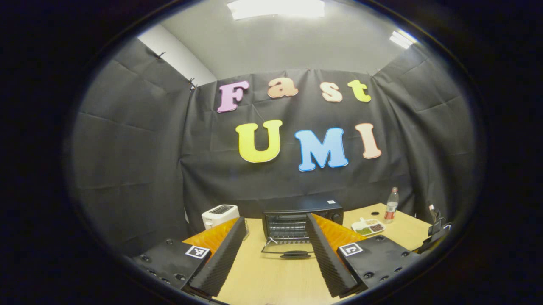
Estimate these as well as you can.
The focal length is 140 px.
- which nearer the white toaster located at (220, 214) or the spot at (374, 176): the white toaster located at (220, 214)
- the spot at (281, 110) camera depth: 102.2 cm
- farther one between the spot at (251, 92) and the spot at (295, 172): the spot at (251, 92)
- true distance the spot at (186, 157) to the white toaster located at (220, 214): 69.1 cm
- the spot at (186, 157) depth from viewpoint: 98.4 cm
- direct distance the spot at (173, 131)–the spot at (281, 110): 92.7 cm
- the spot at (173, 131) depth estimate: 91.6 cm
